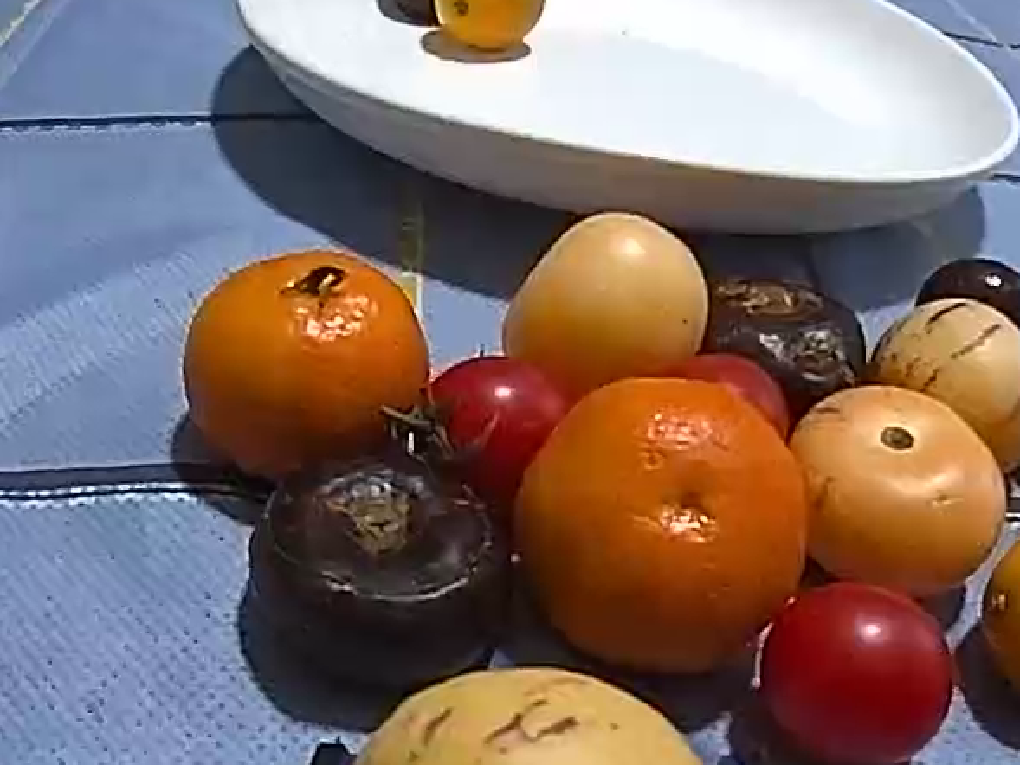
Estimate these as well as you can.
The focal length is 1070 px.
<question>Is the width of the orange fruit located at [660, 509] above 0.064 metres?</question>
<answer>nope</answer>
<question>Depth-wise, the white plate or the orange fruit located at [660, 509]: which comes first?</question>
<answer>the orange fruit</answer>
